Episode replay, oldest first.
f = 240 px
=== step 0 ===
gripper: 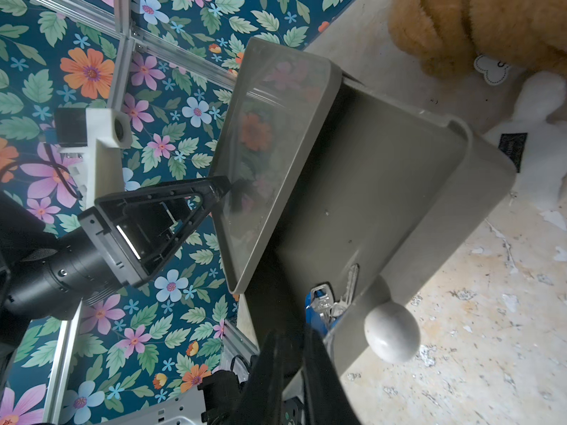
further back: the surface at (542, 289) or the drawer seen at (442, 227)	the surface at (542, 289)
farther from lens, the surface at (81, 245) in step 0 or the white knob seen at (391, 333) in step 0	the surface at (81, 245) in step 0
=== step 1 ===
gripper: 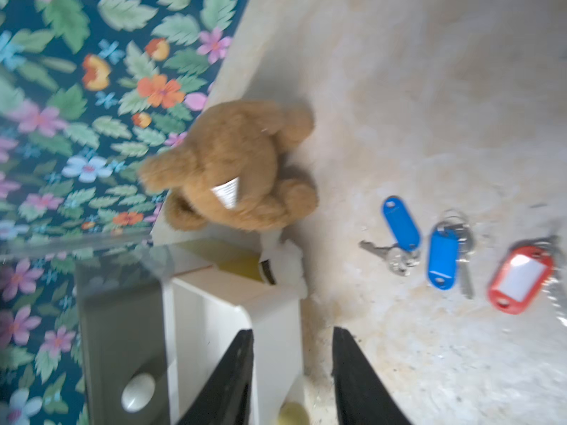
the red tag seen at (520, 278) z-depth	16.3 centimeters
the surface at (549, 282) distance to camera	15.5 centimeters
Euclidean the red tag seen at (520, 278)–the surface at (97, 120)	65.3 centimeters
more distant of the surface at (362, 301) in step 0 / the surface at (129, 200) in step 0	the surface at (129, 200) in step 0
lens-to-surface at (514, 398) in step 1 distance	17.3 centimeters
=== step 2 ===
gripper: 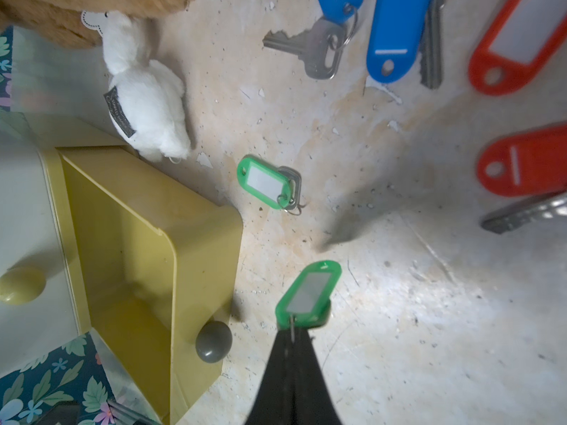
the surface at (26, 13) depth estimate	19.2 centimeters
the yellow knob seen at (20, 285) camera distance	19.5 centimeters
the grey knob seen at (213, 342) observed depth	18.7 centimeters
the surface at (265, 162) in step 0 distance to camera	20.1 centimeters
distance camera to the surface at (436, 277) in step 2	11.8 centimeters
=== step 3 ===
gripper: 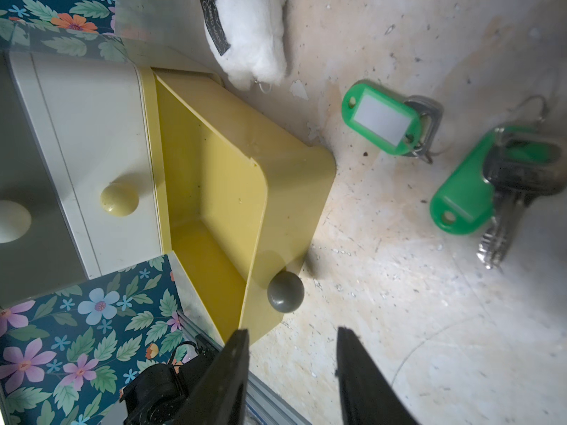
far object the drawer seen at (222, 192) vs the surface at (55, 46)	the drawer seen at (222, 192)
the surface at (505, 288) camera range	10.3 centimeters
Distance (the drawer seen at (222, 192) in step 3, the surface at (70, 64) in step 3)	16.0 centimeters
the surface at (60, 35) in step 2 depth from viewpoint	21.6 centimeters
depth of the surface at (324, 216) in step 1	28.5 centimeters
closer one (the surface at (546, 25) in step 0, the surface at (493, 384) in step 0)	the surface at (546, 25) in step 0
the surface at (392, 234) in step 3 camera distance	13.7 centimeters
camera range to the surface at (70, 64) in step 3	16.7 centimeters
